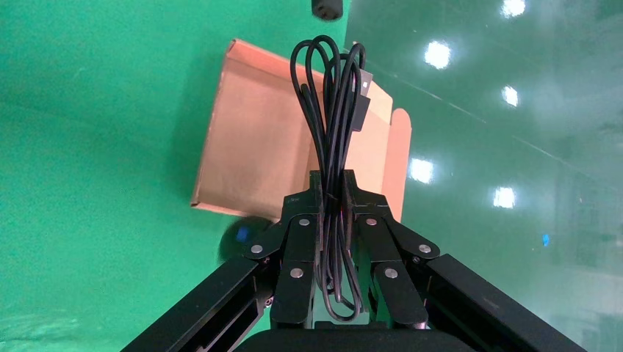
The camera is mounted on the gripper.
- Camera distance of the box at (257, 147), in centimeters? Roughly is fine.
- About 45 centimeters
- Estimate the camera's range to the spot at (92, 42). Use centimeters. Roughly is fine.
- About 36 centimeters
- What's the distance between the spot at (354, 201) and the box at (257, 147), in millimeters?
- About 340 millimeters
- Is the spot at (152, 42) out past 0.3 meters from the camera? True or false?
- True
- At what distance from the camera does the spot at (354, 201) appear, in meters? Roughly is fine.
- About 0.13 meters
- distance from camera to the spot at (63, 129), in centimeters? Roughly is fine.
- About 35 centimeters
